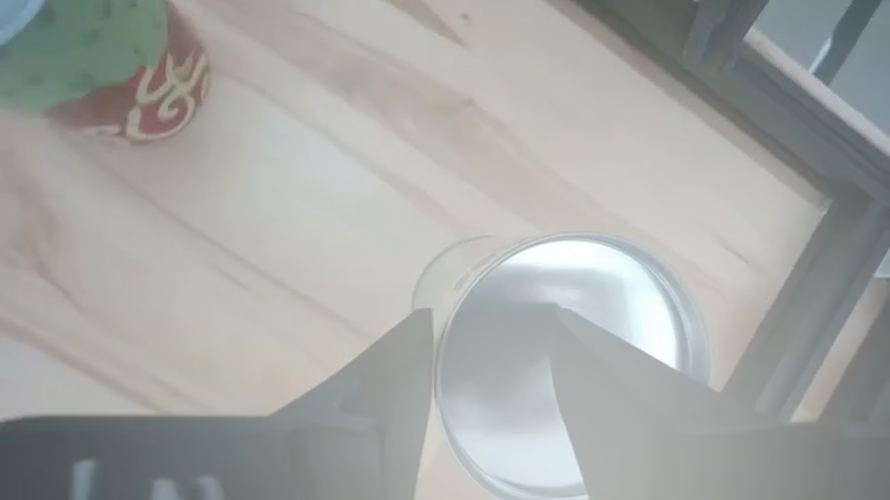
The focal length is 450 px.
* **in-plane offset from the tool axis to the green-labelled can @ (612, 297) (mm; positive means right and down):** [+30, -5]
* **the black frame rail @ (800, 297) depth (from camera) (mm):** 216
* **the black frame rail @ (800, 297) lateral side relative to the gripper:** right
